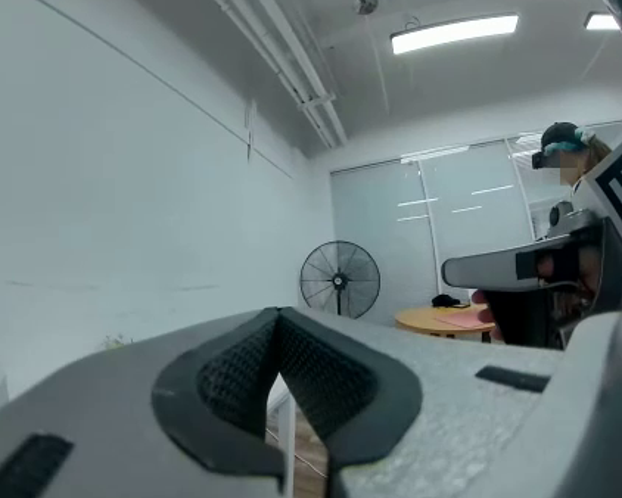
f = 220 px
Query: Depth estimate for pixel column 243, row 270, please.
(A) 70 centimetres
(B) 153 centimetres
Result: B
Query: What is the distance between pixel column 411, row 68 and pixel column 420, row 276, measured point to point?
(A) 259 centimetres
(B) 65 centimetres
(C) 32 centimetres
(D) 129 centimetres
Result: A
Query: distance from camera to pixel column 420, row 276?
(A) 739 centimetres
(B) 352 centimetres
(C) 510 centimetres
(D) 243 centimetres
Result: D
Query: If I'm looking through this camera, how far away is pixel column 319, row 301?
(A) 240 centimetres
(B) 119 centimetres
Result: A
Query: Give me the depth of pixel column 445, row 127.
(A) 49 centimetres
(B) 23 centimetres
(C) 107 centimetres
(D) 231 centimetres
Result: D
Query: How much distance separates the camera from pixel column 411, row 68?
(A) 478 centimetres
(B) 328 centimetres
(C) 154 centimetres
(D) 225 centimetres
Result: D
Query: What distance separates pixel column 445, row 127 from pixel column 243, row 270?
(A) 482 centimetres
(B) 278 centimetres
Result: B
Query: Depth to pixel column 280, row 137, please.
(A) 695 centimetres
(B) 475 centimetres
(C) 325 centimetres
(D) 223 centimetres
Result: D
